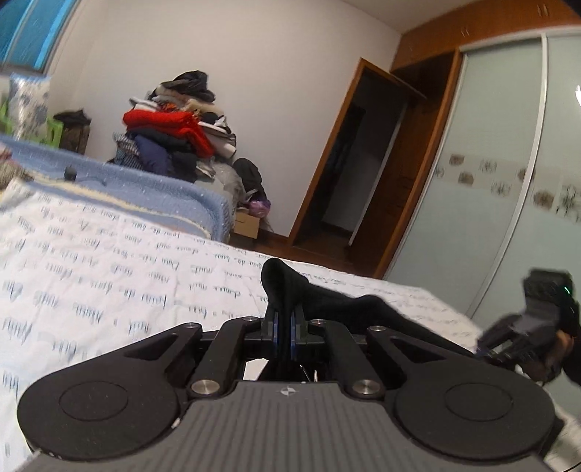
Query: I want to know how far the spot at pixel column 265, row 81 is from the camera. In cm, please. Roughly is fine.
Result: about 224 centimeters
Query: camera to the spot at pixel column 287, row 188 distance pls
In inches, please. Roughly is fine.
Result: about 102 inches
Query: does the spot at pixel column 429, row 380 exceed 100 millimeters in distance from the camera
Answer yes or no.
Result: no
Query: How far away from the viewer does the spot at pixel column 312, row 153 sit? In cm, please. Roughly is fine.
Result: about 255 centimeters
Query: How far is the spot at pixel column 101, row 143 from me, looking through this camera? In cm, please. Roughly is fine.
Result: about 207 centimeters
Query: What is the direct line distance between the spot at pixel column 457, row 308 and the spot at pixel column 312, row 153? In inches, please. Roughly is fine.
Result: about 76 inches
